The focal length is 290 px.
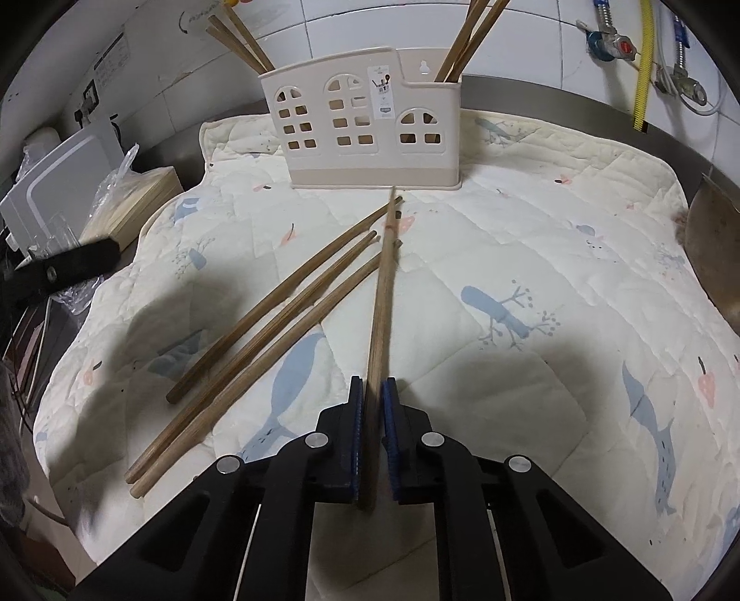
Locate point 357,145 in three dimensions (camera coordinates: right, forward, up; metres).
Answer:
(-0.011, 0.235, 0.159)

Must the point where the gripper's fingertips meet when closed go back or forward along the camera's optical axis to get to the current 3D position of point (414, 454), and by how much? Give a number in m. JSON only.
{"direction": "back", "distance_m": 0.053}

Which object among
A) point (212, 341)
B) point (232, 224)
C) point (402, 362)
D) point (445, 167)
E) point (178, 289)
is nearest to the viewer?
point (402, 362)

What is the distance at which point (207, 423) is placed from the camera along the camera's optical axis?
0.12 meters

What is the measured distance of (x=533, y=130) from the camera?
0.813 feet

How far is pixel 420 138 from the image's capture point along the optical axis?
0.22 metres

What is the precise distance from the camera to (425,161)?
23.2 cm

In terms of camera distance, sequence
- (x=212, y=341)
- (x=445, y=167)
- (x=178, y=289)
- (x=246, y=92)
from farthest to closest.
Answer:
(x=246, y=92)
(x=445, y=167)
(x=178, y=289)
(x=212, y=341)

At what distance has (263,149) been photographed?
345 millimetres

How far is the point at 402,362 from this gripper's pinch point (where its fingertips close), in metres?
0.02

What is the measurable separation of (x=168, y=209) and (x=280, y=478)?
1.334 feet

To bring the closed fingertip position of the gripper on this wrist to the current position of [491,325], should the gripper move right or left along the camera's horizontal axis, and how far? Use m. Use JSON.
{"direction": "right", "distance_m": 0.064}

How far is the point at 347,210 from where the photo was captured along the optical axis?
0.795 feet

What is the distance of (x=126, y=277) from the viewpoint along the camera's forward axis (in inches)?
9.39

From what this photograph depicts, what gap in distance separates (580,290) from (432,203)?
0.474ft

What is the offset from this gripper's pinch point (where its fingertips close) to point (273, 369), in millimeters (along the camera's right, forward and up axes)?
(-52, 14, 7)

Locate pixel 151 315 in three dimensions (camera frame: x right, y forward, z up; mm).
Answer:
(-184, 190, -1)

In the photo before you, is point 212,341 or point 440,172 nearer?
point 212,341

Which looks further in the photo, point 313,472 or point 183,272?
point 183,272

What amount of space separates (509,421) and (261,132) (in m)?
0.43

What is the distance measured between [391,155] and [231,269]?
175 millimetres

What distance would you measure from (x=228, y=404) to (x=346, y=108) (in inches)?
9.87

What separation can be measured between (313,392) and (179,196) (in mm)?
391

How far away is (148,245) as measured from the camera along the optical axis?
0.894 feet

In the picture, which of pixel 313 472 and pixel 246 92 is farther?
pixel 246 92

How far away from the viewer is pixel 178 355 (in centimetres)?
15.9

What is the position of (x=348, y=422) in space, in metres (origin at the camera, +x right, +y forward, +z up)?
(-0.007, 0.090, -0.036)
